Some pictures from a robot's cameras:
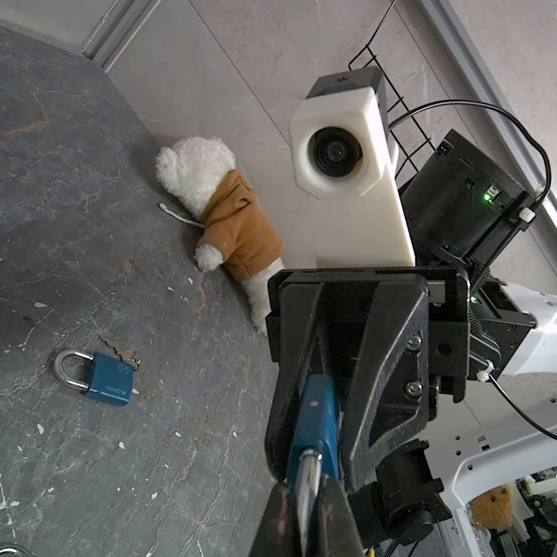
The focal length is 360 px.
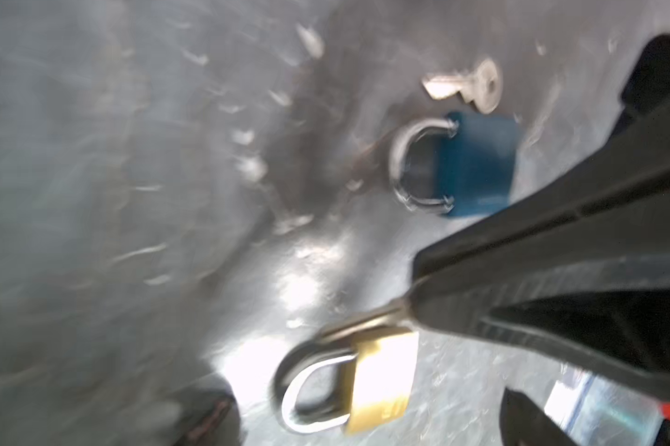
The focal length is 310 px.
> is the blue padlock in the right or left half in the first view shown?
Left
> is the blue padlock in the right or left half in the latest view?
Right
